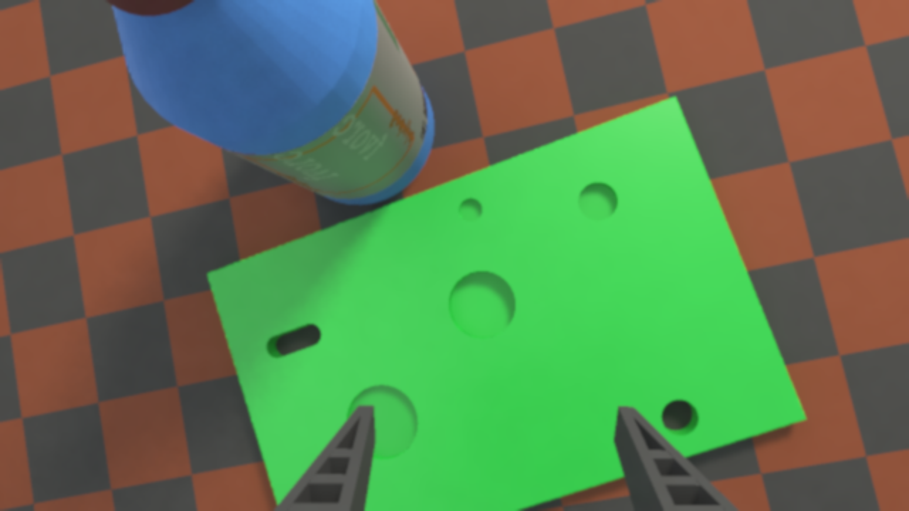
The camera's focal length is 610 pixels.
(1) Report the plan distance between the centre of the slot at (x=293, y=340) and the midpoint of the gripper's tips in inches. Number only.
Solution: 3.3
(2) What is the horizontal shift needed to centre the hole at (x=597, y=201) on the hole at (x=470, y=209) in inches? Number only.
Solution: 1.8
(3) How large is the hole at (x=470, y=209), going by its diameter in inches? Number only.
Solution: 0.3
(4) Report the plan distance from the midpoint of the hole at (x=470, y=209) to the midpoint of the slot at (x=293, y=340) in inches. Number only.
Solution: 3.3
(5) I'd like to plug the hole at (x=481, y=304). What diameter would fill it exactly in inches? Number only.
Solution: 1.0
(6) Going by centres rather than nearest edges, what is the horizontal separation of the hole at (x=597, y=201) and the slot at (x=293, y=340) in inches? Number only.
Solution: 5.0
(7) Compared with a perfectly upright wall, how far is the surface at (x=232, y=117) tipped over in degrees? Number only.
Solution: 30
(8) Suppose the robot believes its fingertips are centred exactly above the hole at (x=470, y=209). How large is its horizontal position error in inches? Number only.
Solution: 2.6
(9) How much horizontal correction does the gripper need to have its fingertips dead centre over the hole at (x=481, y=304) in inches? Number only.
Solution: 1.2
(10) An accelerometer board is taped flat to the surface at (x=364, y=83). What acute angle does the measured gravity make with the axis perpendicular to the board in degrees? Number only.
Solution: 89
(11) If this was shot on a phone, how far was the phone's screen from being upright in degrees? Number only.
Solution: 81
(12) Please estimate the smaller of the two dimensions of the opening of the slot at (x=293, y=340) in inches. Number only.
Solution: 0.3
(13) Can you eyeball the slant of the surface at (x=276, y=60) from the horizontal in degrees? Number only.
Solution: 59
